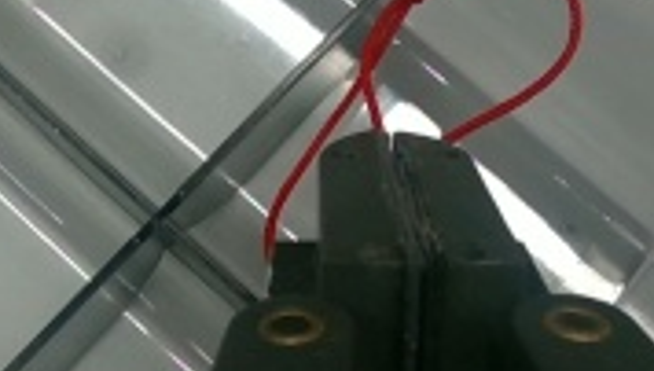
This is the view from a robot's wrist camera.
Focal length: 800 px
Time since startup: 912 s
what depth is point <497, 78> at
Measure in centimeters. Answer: 14.0 centimetres
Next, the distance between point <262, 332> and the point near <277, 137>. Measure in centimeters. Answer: 6.3 centimetres
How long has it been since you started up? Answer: It has been 912 s since startup.
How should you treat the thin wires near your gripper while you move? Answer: Avoid snagging or pulling them.
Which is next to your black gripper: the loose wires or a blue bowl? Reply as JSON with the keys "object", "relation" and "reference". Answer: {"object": "loose wires", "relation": "next to", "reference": "black gripper"}
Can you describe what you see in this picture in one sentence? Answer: A black two-part gripper with red wires is in front of shiny grey surfaces crossed by thin dark strips.
